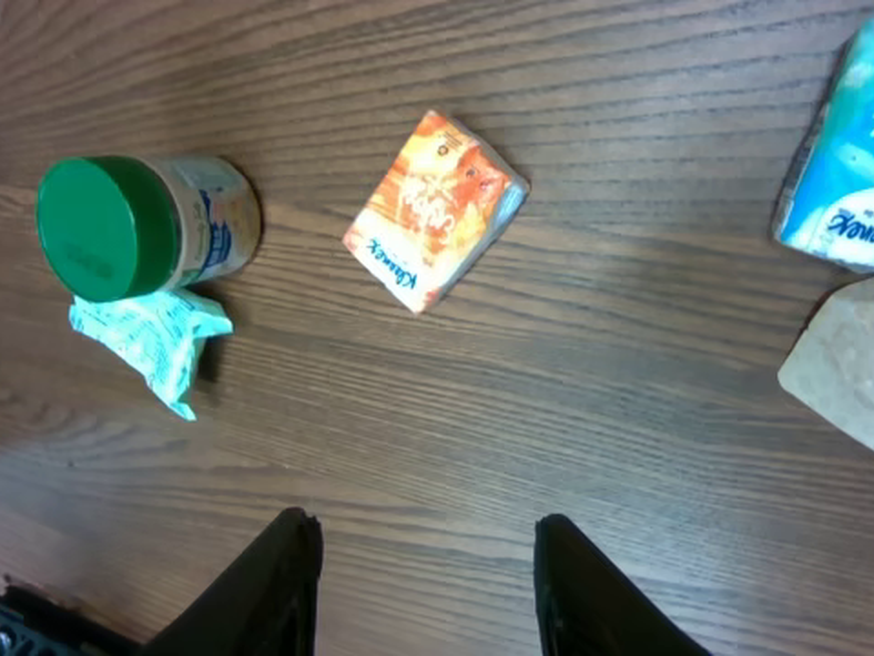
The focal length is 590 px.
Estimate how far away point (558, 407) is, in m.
0.28
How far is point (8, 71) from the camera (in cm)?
37.8
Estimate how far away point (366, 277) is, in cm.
30.8
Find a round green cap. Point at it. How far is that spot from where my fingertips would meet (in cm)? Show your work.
Where the fingertips would meet: at (439, 542), depth ≈ 9.5 cm
Round green cap: at (108, 219), depth ≈ 25.7 cm
Ahead = object depth - fingertip depth = 25.7 - 9.5 = 16.2 cm
Right of the fingertips ≈ -14.6 cm
Down from the fingertips ≈ -8.1 cm
Distance = sqrt(ahead^2 + right^2 + down^2) = sqrt(16.2^2 + (-14.6)^2 + (-8.1)^2) = 23.3 cm
